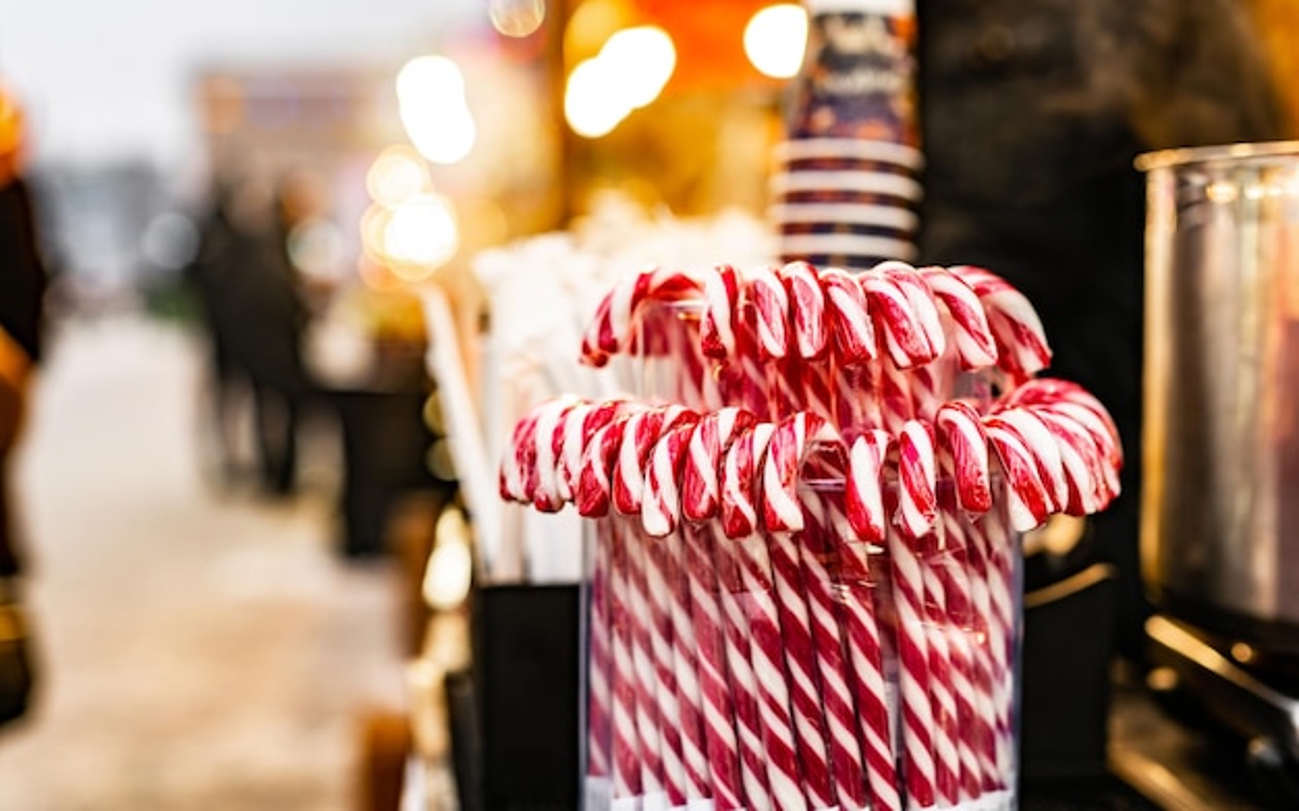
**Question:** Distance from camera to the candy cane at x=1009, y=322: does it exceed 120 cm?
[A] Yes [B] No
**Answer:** B

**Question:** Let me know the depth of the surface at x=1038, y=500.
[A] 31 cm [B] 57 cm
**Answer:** B

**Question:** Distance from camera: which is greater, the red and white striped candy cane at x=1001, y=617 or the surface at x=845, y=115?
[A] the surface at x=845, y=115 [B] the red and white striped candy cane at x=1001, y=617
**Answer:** A

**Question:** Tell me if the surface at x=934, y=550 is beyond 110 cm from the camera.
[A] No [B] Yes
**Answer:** A

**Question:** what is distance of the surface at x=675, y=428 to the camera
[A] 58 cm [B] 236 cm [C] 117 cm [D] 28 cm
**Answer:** A

